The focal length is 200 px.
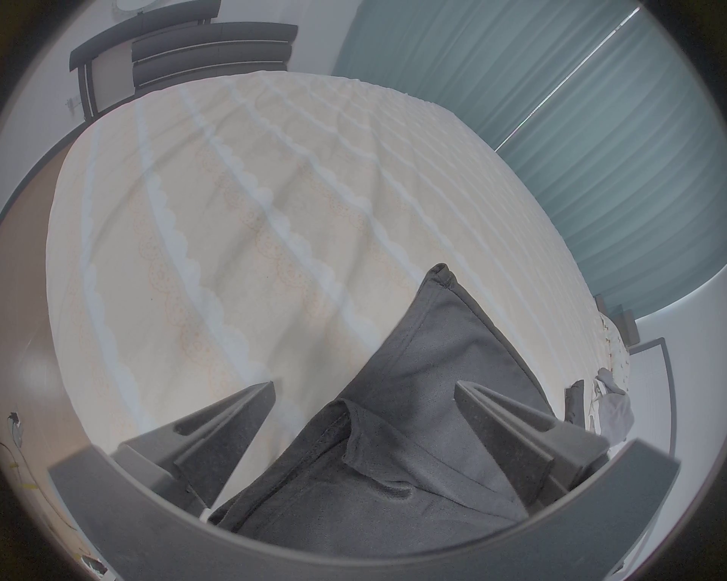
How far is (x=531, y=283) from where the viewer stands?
0.30m

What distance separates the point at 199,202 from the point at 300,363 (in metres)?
0.15

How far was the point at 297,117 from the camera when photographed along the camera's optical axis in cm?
22.3

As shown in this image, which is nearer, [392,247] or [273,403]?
[273,403]

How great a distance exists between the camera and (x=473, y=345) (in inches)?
6.75

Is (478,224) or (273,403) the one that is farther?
(478,224)

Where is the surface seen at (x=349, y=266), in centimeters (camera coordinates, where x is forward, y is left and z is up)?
(15.8, 1.1, 2.0)

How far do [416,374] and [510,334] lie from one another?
0.17 metres

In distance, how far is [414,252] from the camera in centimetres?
19.5

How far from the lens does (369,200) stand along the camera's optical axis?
0.640 ft

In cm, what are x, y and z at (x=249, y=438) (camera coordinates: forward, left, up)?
(6.5, 4.9, -6.4)

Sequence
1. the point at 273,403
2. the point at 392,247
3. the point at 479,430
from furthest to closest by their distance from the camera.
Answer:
the point at 392,247 > the point at 273,403 > the point at 479,430

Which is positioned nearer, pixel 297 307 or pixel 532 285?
pixel 297 307

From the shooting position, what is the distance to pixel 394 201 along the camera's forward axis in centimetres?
21.4

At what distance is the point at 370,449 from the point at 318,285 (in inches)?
4.69

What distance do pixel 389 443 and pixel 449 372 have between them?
0.246ft

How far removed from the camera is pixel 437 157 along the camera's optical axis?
335mm

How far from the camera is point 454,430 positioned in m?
0.13

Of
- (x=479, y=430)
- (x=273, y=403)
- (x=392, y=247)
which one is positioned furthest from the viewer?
(x=392, y=247)

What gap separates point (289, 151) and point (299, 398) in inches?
9.34

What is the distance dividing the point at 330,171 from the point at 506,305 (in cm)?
27.8

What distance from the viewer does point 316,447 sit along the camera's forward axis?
0.10 m

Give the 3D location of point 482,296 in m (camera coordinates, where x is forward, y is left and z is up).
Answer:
(0.216, -0.145, -0.007)
